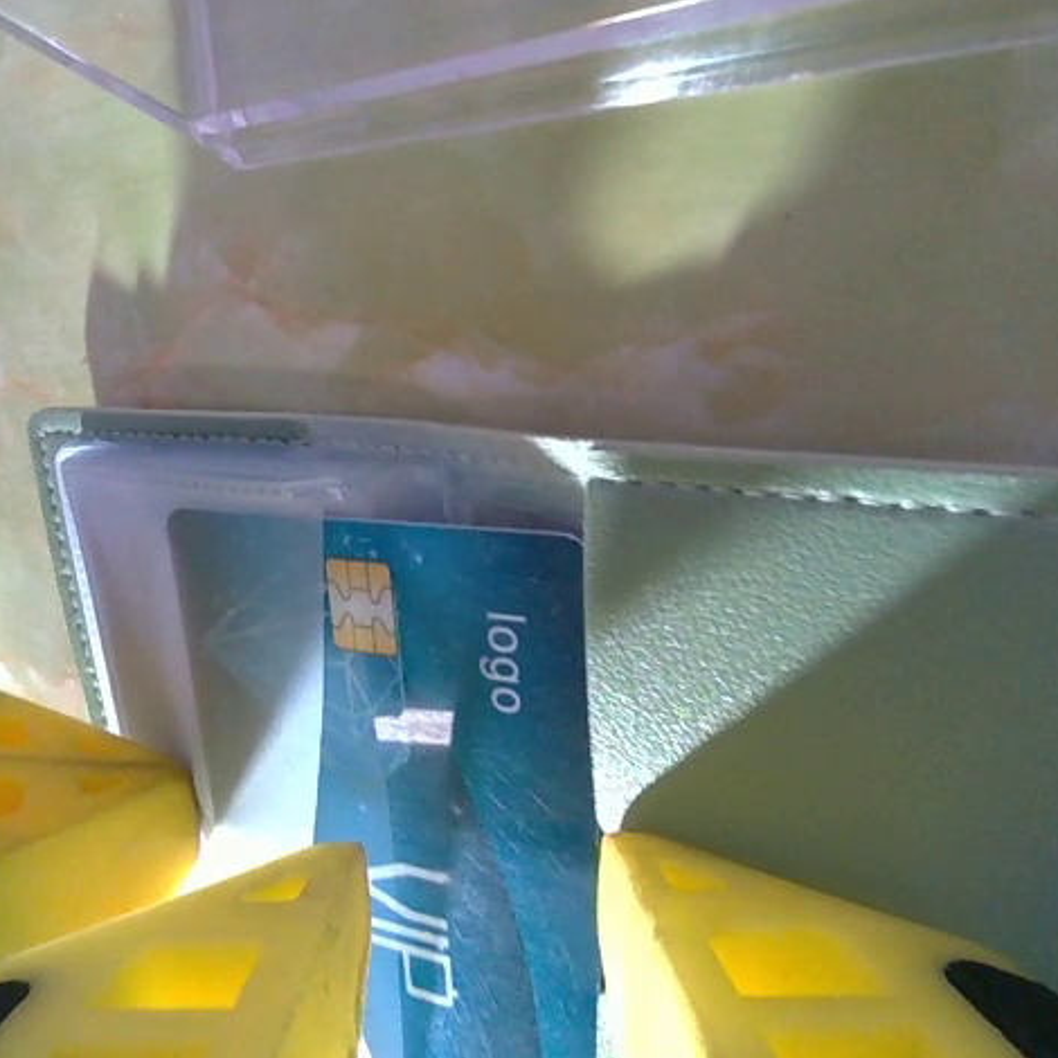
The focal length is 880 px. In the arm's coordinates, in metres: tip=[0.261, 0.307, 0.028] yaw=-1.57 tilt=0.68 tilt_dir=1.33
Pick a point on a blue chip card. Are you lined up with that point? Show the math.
Blue chip card: pixel (453, 660)
Going straight down, the gripper lands at: (520, 849)
Offset right in the picture ~ -0.008 m
Offset up in the picture ~ 0.021 m
Picture right, in the arm's axes = (cos(yaw), sin(yaw)) = (cos(-1.57), sin(-1.57)) = (0.001, -1.000)
Picture up, in the arm's axes = (-sin(yaw), cos(yaw)) = (1.000, 0.001)
Move = offset right * picture right + offset up * picture up = -0.008 * (0.001, -1.000) + 0.021 * (1.000, 0.001) = (0.021, 0.008) m
Target = tip + move = (0.261, 0.307) + (0.021, 0.008) = (0.282, 0.315) m
Distance to move = sqrt(0.021**2 + 0.008**2) = 0.022 m
Lined up (within 0.02 m)? 0.022 >= 0.02, so no
